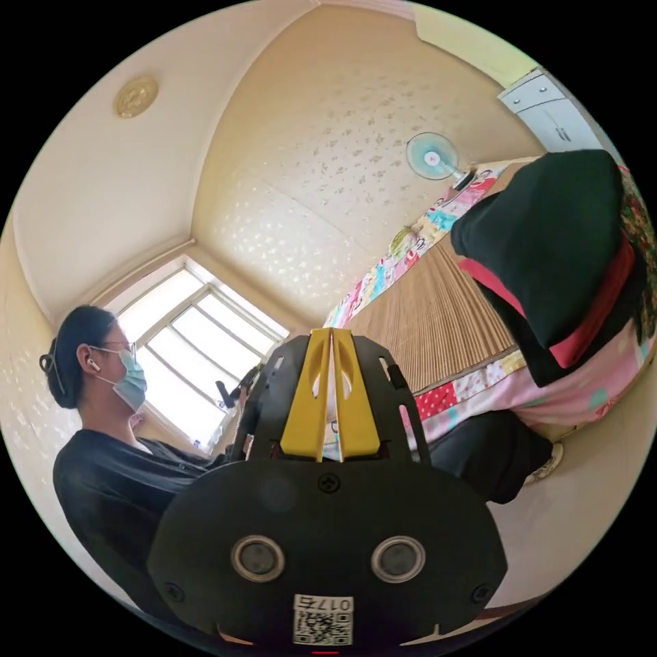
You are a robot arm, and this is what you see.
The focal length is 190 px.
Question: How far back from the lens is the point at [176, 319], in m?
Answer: Depth: 2.28 metres.

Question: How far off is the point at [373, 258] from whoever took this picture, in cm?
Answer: Approximately 203 centimetres.

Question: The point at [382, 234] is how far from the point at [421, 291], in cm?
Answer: I'd say 136 centimetres.

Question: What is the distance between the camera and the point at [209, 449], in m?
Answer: 1.68 metres from the camera.

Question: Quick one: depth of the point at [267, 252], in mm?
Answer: It's about 2442 millimetres away.

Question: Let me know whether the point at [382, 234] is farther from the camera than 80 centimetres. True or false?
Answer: true

